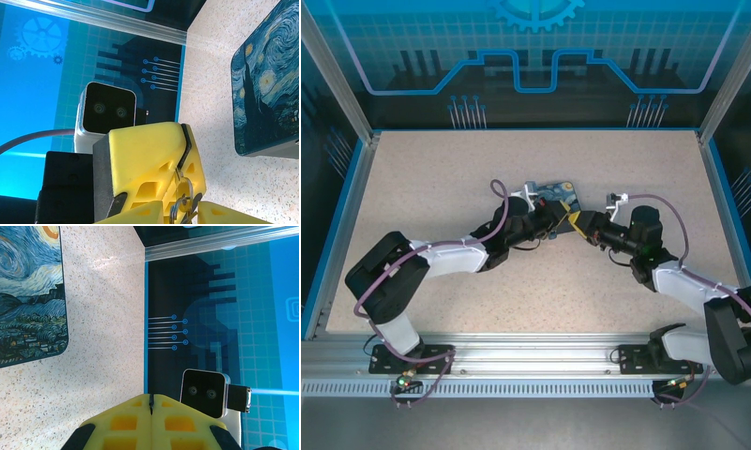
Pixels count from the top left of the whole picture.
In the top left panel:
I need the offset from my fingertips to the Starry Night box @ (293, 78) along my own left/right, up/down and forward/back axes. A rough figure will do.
Right by 89 mm / up by 34 mm / forward by 102 mm
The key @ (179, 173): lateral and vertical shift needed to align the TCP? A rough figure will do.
Left by 0 mm / up by 10 mm
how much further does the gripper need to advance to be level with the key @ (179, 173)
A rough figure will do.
Roughly 13 mm
